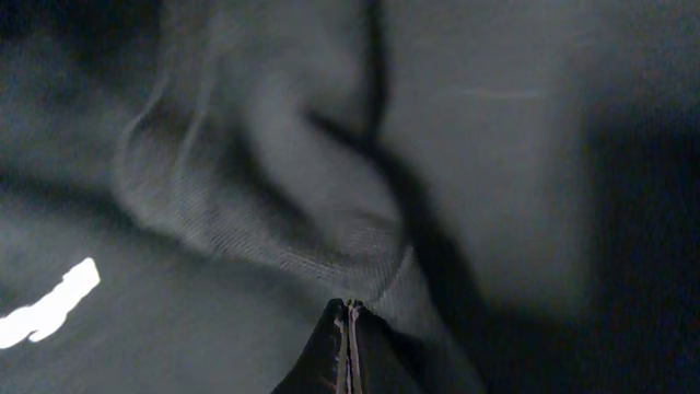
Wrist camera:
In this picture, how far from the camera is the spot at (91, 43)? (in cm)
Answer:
14 cm
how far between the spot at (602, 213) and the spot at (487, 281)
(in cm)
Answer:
4 cm
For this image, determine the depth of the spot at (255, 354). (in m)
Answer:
0.11 m
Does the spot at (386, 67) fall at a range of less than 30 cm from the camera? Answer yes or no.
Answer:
yes
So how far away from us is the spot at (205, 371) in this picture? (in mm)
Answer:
105 mm
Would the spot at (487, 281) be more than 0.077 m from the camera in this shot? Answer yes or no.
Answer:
yes
